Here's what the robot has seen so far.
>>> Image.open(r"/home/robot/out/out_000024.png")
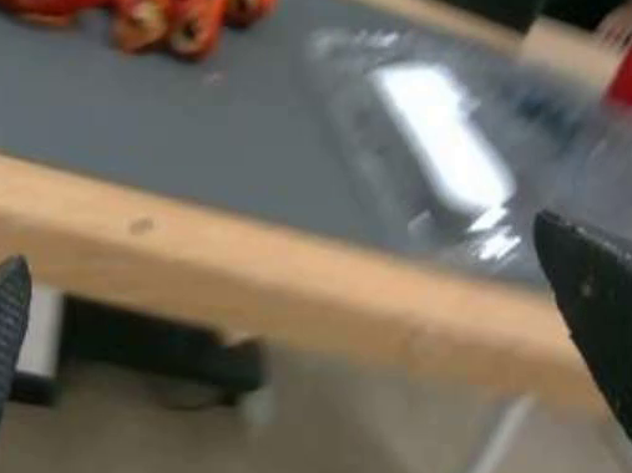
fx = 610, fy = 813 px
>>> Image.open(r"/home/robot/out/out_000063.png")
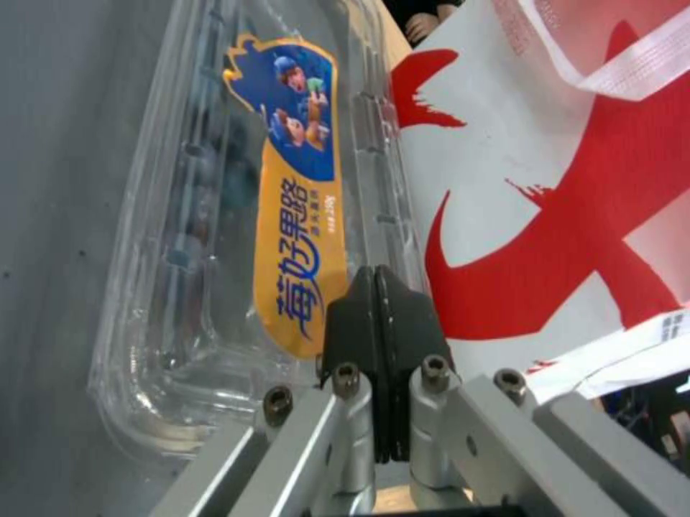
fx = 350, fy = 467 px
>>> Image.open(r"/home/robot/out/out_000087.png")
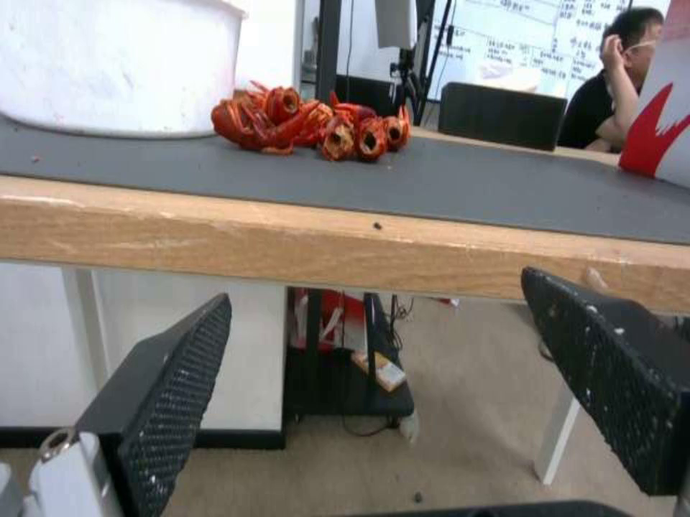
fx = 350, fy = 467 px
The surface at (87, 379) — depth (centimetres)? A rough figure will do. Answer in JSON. {"value_cm": 85}
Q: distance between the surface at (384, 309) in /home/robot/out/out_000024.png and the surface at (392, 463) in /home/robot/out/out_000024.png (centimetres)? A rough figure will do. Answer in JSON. {"value_cm": 116}
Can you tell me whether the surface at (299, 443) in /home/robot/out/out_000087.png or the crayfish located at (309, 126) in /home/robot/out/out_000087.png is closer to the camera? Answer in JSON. {"value": "crayfish located at (309, 126) in /home/robot/out/out_000087.png"}
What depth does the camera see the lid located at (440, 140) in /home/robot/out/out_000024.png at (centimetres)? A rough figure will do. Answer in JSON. {"value_cm": 32}
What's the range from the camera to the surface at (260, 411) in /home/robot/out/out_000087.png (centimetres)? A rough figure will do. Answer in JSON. {"value_cm": 102}
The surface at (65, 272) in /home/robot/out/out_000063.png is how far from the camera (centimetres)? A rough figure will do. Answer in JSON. {"value_cm": 11}
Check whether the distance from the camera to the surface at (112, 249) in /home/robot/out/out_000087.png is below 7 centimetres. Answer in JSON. {"value": false}
